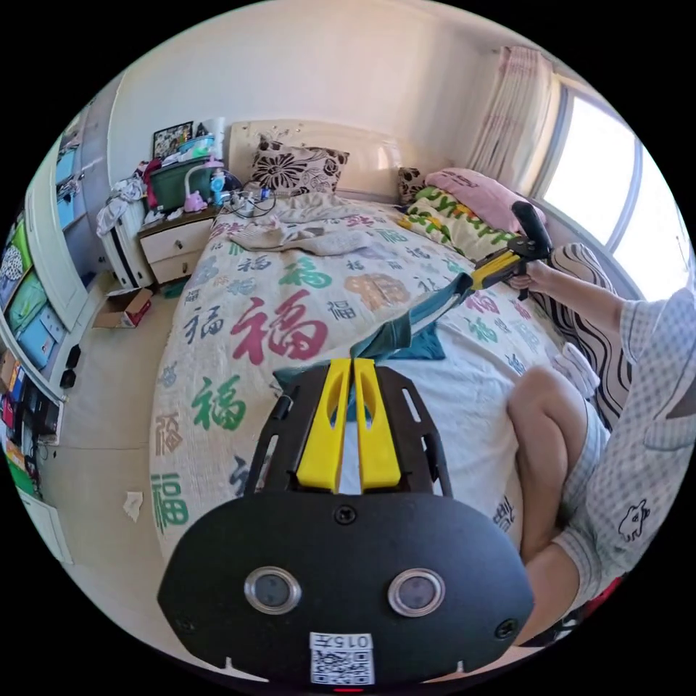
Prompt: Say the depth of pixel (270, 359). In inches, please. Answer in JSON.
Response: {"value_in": 17.7}

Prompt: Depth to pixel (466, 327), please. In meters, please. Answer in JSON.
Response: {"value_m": 0.633}

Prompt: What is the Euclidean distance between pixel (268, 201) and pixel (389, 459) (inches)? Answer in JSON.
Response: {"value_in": 60.1}

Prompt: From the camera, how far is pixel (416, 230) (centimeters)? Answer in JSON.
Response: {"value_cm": 118.6}

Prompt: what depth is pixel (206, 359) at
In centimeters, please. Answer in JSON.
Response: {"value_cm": 42.5}

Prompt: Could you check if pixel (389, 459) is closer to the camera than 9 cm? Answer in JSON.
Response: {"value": true}

